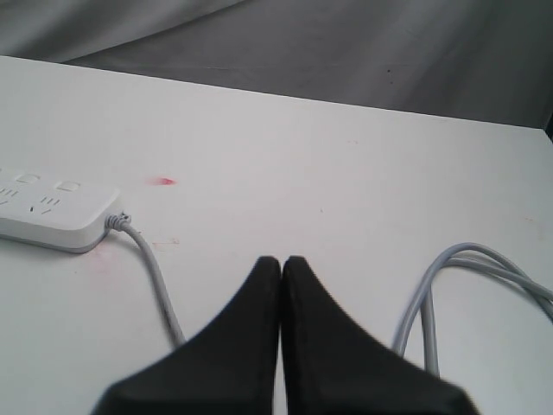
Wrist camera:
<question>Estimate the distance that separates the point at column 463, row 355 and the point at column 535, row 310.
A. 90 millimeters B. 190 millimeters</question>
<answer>A</answer>
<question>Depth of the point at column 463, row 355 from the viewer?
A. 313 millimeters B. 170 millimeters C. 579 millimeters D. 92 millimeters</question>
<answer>A</answer>
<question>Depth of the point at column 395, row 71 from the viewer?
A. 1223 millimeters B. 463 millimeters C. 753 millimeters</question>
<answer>A</answer>
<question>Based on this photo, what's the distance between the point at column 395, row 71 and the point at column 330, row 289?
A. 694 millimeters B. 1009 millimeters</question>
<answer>B</answer>
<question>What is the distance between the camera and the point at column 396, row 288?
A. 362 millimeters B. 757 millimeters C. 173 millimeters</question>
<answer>A</answer>
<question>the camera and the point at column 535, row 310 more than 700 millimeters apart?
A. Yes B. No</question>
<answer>B</answer>
